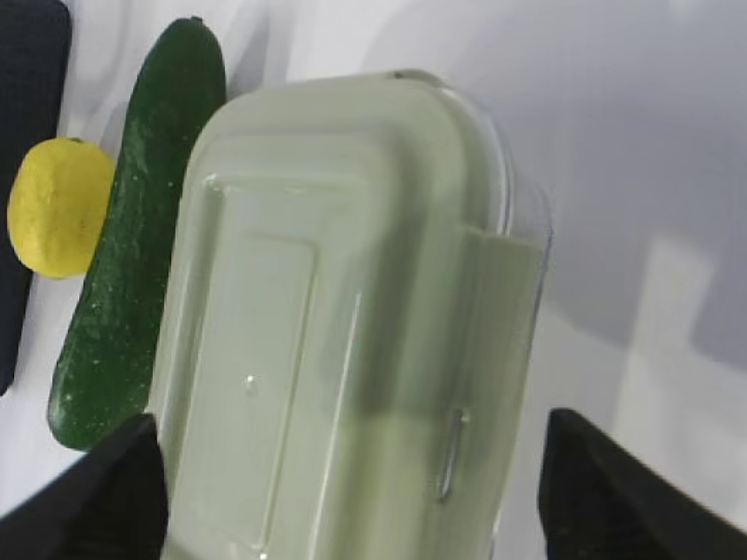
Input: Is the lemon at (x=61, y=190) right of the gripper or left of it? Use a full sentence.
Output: To center on the lemon at (x=61, y=190), the arm must translate left.
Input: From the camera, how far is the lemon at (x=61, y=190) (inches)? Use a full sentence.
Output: Looking through the camera, the lemon at (x=61, y=190) is about 13.1 inches away.
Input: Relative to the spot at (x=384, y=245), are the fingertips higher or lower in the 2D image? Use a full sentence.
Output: The fingertips are lower in the 2D image.
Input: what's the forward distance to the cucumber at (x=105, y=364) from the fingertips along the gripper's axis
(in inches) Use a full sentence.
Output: Moving straight along its axis, the tool tip reaches the level of the cucumber at (x=105, y=364) after 5.7 inches.
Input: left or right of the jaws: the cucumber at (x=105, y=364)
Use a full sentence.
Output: For alignment with the cucumber at (x=105, y=364), the direction of travel is left.
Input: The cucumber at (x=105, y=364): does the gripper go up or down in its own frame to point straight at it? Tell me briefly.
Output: You'd move down.
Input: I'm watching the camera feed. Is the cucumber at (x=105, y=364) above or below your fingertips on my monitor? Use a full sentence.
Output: The cucumber at (x=105, y=364) appears above the fingertips in the photo.
